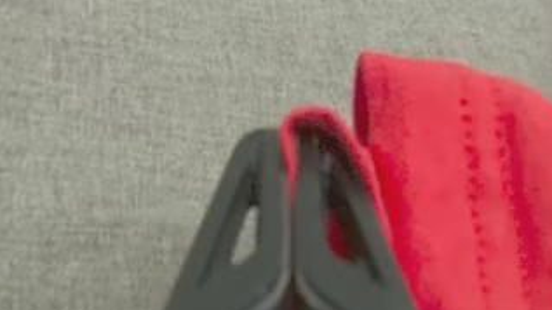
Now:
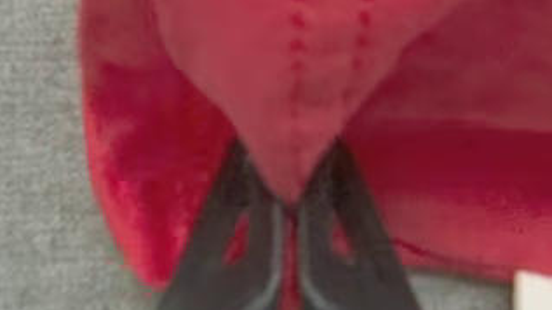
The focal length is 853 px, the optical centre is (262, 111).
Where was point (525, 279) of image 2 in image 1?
out of view
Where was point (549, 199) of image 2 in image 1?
out of view
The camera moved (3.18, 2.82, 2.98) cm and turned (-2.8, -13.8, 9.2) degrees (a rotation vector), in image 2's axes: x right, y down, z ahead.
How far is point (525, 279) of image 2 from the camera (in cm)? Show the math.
Match in image 1: out of view, so can't triangulate
Depth ≈ 10.8 cm
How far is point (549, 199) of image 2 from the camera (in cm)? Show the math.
Match in image 1: out of view, so can't triangulate
Depth ≈ 11.0 cm
